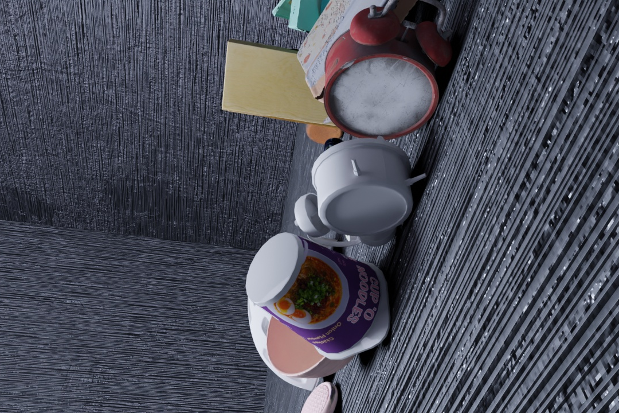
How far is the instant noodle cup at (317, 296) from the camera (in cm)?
58.0
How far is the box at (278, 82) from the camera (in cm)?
101.7
